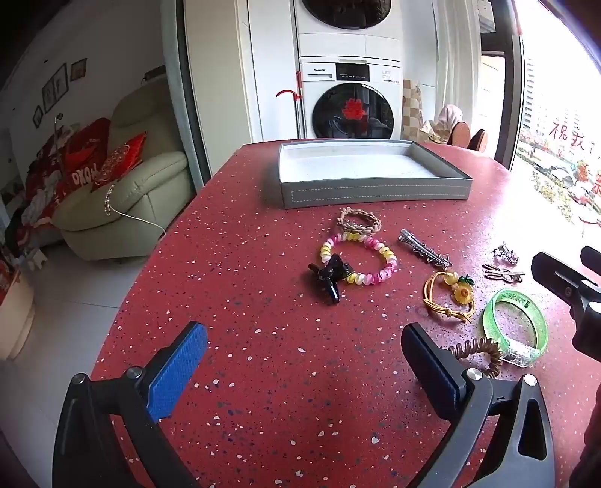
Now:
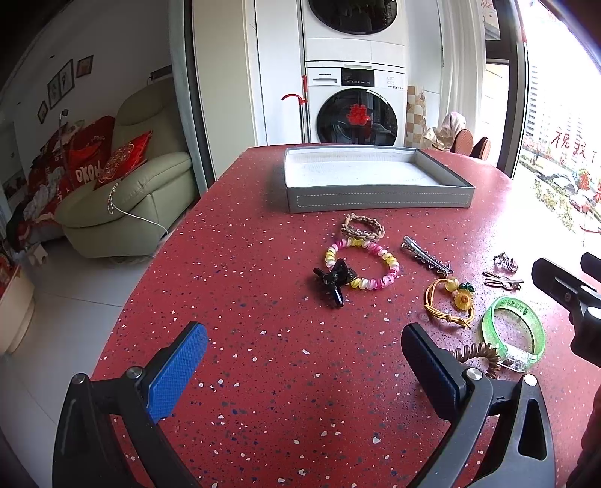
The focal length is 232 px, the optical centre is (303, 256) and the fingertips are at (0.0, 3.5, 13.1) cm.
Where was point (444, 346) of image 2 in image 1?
[444, 342]
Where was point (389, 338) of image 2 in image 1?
[387, 335]
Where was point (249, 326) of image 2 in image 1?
[244, 325]
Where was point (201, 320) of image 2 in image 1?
[197, 320]
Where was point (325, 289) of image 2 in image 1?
[320, 285]
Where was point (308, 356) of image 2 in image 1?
[304, 354]
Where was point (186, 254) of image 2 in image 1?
[181, 253]
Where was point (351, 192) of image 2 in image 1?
[346, 185]
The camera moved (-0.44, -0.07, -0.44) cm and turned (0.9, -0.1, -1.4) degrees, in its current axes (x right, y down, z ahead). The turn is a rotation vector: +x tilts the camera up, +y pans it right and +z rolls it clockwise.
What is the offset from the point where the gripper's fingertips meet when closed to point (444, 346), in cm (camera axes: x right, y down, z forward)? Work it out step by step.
Same point in image 1: (444, 342)
Lens distortion: too large to triangulate
Depth by eye: about 14.5 cm
Right of the camera: about 10.8 cm
Down from the camera: about 6.9 cm
Offset = (right, down, depth) - fingertips = (10.8, 6.9, 14.5) - (0.0, 3.5, 13.1) = (10.8, 3.4, 1.4) cm
Between the fingers? no
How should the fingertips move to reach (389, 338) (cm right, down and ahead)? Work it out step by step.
Same point in image 1: (387, 335)
Lens distortion: small
With the camera's turn undone = (387, 335) rotated by (-0.9, 0.1, 1.4) degrees = (386, 341)
Parallax in x = 386 - 389 = -3 px, too small to triangulate
Depth by eye: about 15.7 cm
Right of the camera: about 6.4 cm
Down from the camera: about 6.1 cm
Offset = (right, down, depth) - fingertips = (6.4, 6.1, 15.7) - (0.0, 3.5, 13.1) = (6.4, 2.6, 2.6) cm
Between the fingers? no
